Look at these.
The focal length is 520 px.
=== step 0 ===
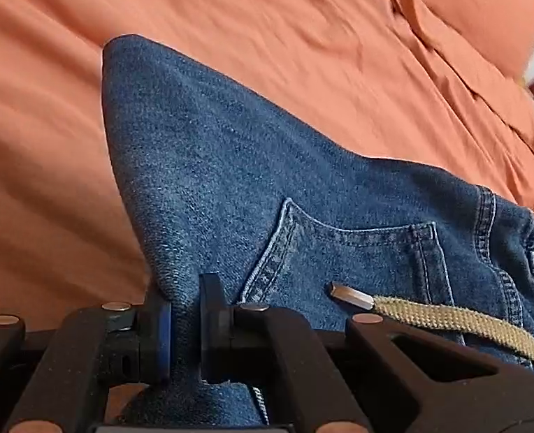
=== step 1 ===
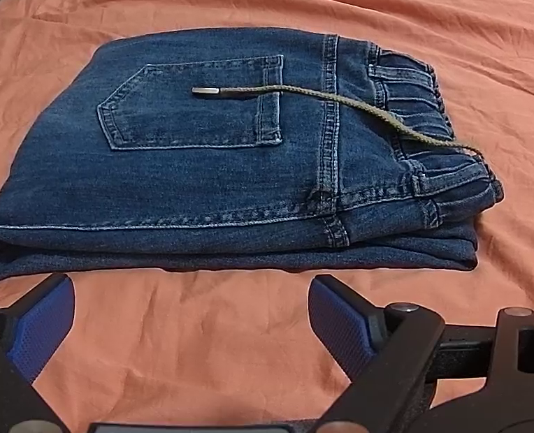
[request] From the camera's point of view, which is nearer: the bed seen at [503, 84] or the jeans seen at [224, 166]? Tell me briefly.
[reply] The jeans.
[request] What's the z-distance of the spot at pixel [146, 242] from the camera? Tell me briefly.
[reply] Roughly 28.6 cm.
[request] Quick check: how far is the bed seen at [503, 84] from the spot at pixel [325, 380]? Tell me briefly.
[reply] Approximately 36.6 cm.
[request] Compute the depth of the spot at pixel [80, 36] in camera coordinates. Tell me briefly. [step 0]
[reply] Looks like 36.7 cm.
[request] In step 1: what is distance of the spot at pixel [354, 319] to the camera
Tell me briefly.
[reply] Maybe 11.3 cm.
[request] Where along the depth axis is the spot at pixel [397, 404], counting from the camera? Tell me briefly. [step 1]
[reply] It's roughly 7.2 cm from the lens.
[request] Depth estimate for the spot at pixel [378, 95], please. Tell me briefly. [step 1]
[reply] Close to 38.0 cm.
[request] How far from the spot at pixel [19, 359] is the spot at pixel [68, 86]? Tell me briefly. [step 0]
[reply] roughly 30.1 cm
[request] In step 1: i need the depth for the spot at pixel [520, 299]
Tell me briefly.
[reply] The spot at pixel [520, 299] sits about 27.9 cm away.
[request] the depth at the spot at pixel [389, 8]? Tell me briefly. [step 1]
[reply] Approximately 56.6 cm.
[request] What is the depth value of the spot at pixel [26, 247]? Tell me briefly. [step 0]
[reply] I'd estimate 28.0 cm.
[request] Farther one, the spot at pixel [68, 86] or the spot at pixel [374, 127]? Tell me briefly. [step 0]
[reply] The spot at pixel [374, 127].
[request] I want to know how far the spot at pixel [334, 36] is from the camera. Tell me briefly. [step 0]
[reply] Maybe 67.8 cm.
